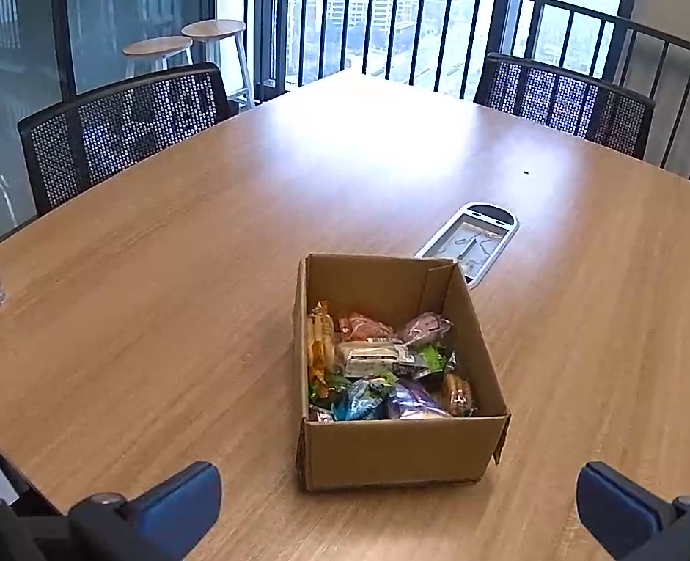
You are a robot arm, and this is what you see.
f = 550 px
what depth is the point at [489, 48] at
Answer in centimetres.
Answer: about 197.7 centimetres
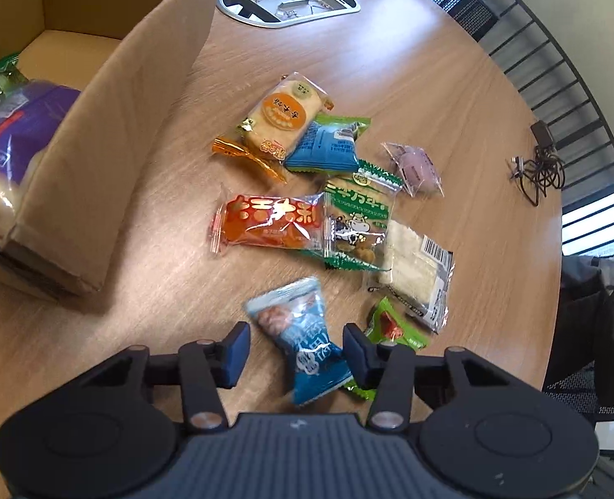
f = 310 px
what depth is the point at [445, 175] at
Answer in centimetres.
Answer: about 29.9 centimetres
